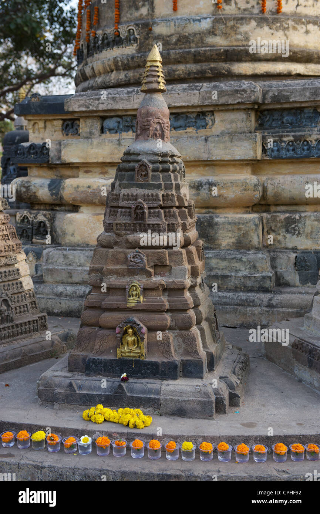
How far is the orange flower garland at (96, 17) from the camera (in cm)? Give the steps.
Opposite edges: (96, 6), (95, 25)
Physical size ≈ 39.9 cm
Apparent size = √((96 - 95)² + (25 - 6)²) = 19 px
Focal length ≈ 570 px
Distance = focal length × physical size / apparent size = 570 × 39.9 / 19 = 1197.0 cm
